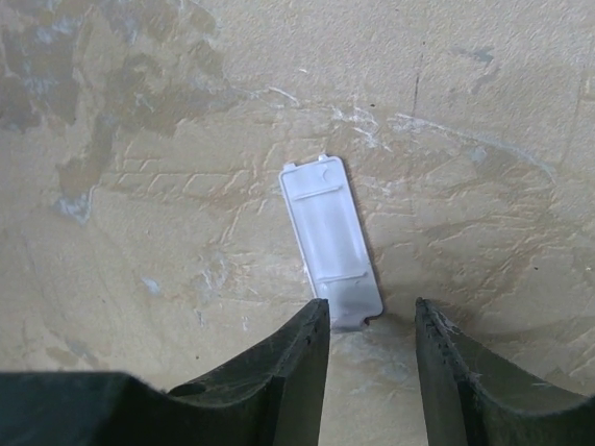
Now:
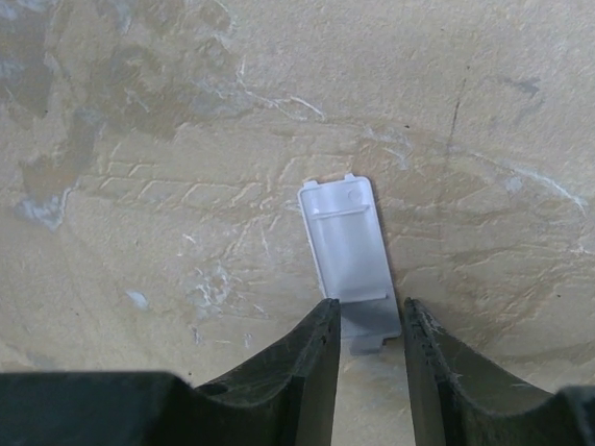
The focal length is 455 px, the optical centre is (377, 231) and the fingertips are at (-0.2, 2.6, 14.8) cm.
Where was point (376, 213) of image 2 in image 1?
[350, 191]
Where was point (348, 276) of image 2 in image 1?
[328, 257]
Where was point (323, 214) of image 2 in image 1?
[302, 195]
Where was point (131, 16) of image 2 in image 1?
[137, 29]
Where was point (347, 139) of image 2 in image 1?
[320, 122]
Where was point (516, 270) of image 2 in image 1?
[489, 243]
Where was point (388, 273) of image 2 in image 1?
[365, 252]
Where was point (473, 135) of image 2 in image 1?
[435, 109]
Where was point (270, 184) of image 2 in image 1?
[256, 170]
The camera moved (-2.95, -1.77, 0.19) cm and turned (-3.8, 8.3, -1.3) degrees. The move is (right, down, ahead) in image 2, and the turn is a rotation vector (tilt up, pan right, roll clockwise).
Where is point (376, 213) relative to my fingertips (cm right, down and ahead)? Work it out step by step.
Match in image 1: (350, 191)
Lens distortion: small
Corrected for the turn = (350, 191) rotated by (3.8, -8.3, 1.3) degrees = (284, 158)
Disparity in x = 284 - 376 = -92 px
Pixels from centre = 284 - 377 = -93 px
Depth = (focal length * move right - pixels from centre * move ahead) / disparity = (455 * (-2.95) - (-93) * 0.19) / (-92) = (-1342.25 - (-17.67)) / (-92) = -1324.58 / (-92) = 14.4 cm
Right of the camera = (x - centre x) * depth / focal length = (376 - 377) * 14.4 / 455 = 0.0 cm
Down from the camera = (y - centre y) * depth / focal length = (213 - 231) * 14.4 / 455 = -0.6 cm
From the fingertips = (right, down, depth) - fingertips = (0.0, -0.6, 14.4) - (-0.2, 2.6, 14.8) = (0.2, -3.2, -0.4) cm
Between the fingers? no
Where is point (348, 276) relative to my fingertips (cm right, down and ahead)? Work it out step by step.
Match in image 1: (328, 257)
Lens distortion: small
Corrected for the turn = (328, 257) rotated by (3.8, -8.3, 1.3) degrees = (260, 225)
Disparity in x = 260 - 348 = -88 px
Pixels from centre = 260 - 377 = -117 px
Depth = (focal length * move right - pixels from centre * move ahead) / disparity = (455 * (-2.95) - (-117) * 0.19) / (-88) = (-1342.25 - (-22.23)) / (-88) = -1320.02 / (-88) = 15.0 cm
Right of the camera = (x - centre x) * depth / focal length = (348 - 377) * 15.0 / 455 = -1.0 cm
Down from the camera = (y - centre y) * depth / focal length = (276 - 231) * 15.0 / 455 = 1.5 cm
From the fingertips = (right, down, depth) - fingertips = (-1.0, 1.5, 15.0) - (-0.2, 2.6, 14.8) = (-0.8, -1.1, 0.2) cm
Between the fingers? maybe
